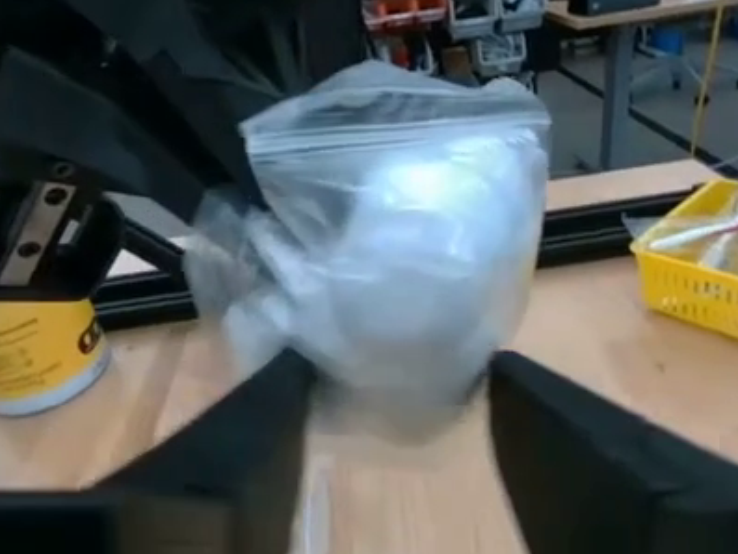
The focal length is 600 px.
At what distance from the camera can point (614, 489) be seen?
6.7 centimetres

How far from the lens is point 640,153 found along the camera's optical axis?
2.760 meters

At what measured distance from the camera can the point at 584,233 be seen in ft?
1.859

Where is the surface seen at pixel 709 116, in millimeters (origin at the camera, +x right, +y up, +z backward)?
(1666, 792, -3014)

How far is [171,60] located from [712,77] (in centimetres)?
399.8

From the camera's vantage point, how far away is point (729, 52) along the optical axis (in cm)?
381.9

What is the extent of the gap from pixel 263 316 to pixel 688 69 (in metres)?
3.970

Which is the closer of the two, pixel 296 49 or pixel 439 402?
pixel 439 402

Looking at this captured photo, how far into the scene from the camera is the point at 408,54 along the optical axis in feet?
6.717

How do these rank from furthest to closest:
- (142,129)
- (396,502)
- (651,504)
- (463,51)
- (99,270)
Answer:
(463,51)
(396,502)
(99,270)
(142,129)
(651,504)

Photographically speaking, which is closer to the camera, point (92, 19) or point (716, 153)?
point (92, 19)

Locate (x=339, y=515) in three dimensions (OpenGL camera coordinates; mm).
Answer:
(-18, -141, -356)

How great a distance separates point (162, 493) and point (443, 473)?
0.338 meters

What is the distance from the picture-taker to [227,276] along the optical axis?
117 mm

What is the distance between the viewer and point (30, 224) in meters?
0.159

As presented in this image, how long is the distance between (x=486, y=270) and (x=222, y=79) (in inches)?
2.56

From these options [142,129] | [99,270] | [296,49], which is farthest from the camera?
[99,270]

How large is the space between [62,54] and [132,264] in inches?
21.63

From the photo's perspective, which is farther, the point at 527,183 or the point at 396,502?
the point at 396,502

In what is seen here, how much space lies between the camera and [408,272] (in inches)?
3.97

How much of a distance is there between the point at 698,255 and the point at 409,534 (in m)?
0.300

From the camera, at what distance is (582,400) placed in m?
0.083

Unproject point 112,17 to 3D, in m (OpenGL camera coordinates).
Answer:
(-0.051, 0.052, -0.116)
